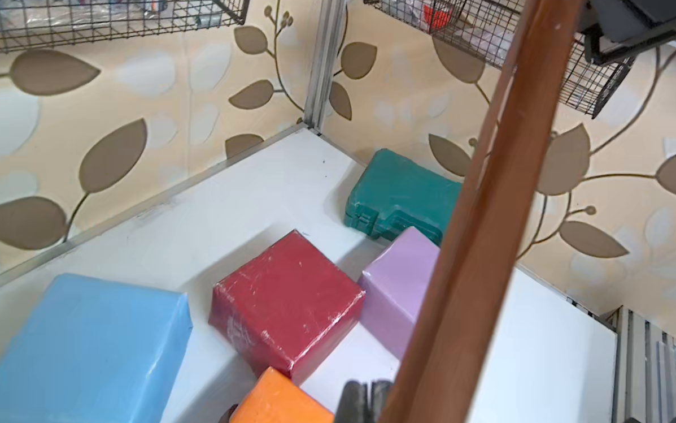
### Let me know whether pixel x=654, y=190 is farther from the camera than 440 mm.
Yes.

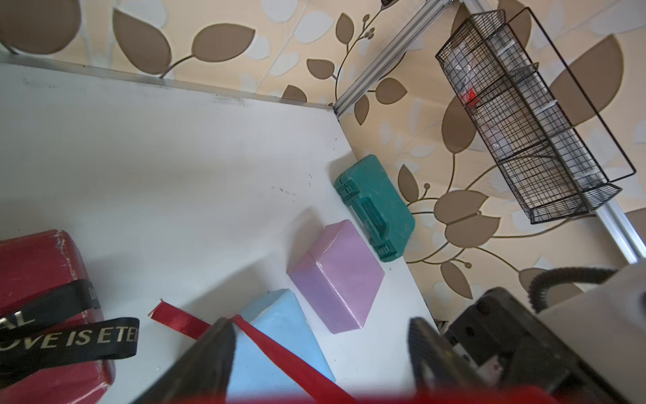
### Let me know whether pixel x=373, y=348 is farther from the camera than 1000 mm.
No.

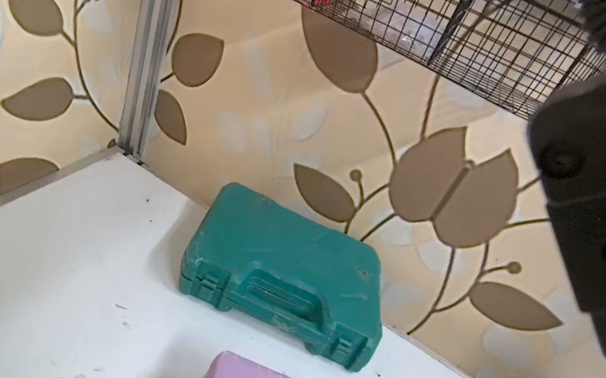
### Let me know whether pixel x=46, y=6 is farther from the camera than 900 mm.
No.

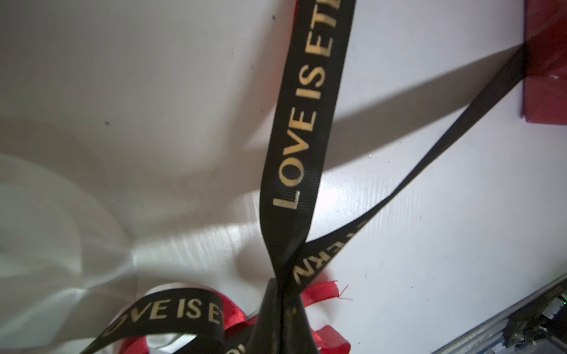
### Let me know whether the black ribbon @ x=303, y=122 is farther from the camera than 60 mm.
Yes.

